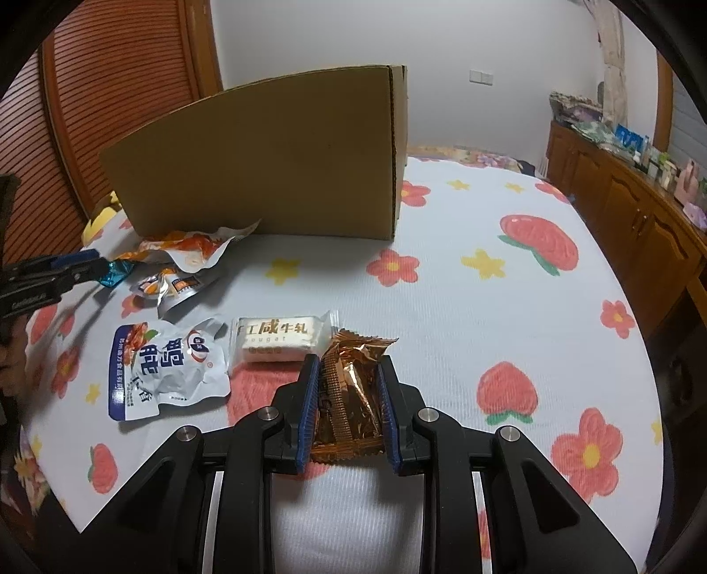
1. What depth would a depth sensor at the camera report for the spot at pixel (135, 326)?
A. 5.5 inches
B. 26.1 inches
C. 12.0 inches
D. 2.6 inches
A
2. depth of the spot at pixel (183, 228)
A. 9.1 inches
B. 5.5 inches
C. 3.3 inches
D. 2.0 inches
A
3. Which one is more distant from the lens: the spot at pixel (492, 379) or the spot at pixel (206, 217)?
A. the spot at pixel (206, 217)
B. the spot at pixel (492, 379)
A
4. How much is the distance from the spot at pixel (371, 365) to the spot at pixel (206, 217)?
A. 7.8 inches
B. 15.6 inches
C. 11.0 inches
A
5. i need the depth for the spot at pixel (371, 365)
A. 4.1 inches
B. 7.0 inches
A
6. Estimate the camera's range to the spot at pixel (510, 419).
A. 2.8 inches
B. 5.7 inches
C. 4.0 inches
C
